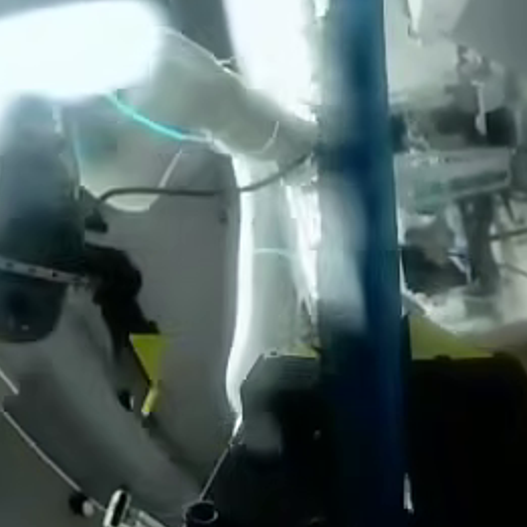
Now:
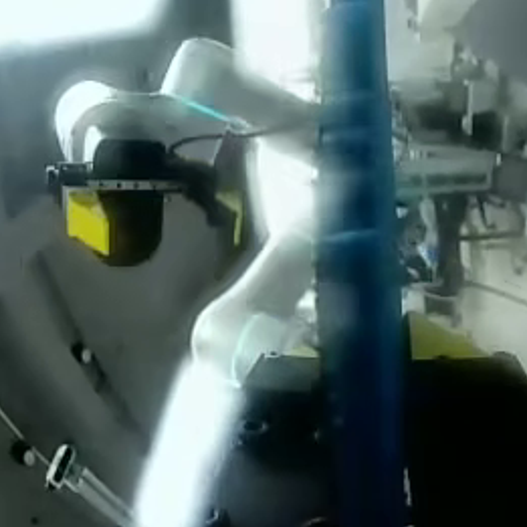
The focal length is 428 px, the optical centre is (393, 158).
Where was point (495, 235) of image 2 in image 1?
[524, 230]
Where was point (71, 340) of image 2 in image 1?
[117, 388]
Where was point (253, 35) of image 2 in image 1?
[255, 69]
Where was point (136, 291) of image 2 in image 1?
[175, 334]
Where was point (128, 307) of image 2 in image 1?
[169, 350]
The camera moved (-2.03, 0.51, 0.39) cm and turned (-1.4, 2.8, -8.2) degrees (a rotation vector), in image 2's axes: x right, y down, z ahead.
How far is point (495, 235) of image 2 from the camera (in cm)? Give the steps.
Same point in image 1: (524, 230)
Lens distortion: too large to triangulate
Estimated depth: about 226.5 cm
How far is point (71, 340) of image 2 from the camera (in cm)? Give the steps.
Same point in image 1: (117, 388)
Lens distortion: too large to triangulate
Estimated depth: about 215.1 cm
